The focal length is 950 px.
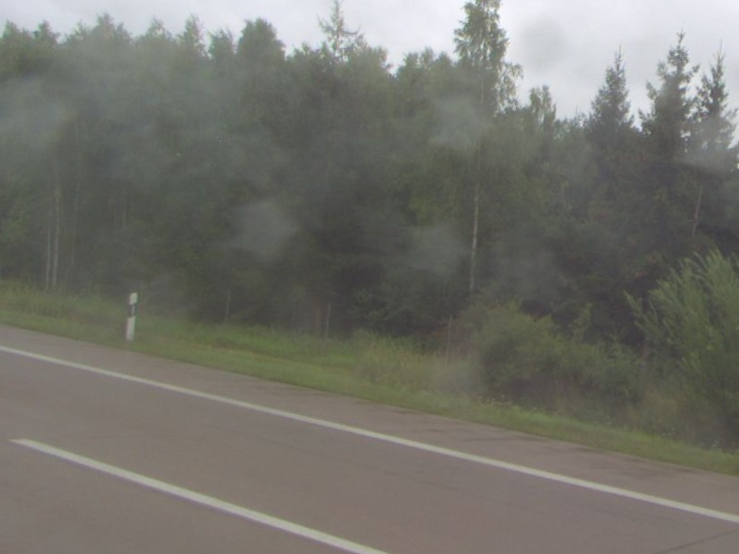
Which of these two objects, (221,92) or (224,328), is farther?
(221,92)

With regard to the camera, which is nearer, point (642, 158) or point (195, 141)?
point (642, 158)

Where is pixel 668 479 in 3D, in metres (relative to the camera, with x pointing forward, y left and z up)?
(10.07, -3.28, -2.16)

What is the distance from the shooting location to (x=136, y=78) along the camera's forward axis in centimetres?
4969

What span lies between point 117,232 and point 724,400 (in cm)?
3467

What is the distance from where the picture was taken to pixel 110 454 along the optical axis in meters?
8.39

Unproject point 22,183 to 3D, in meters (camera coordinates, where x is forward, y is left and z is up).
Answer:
(16.94, 5.32, 1.39)

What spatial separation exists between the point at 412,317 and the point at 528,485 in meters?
31.9

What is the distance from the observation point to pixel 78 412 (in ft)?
34.8

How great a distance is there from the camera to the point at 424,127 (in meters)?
37.4

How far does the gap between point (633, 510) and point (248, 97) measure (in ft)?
149

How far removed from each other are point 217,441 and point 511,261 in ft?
88.1

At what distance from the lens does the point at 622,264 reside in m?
27.5

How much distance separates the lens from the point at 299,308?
38307mm

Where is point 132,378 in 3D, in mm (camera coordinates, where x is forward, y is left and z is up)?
(14614, 3244, -1409)

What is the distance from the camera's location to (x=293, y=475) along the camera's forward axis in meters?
8.33

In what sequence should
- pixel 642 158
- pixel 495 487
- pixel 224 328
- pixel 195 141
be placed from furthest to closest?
pixel 195 141 → pixel 224 328 → pixel 642 158 → pixel 495 487

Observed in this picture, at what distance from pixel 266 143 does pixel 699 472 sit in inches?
1300

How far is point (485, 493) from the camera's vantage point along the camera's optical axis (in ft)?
27.0

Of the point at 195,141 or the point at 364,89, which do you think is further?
the point at 195,141

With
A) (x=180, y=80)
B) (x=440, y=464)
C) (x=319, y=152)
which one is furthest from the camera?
(x=180, y=80)

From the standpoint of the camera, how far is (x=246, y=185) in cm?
4092

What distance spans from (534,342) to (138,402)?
12.8 m
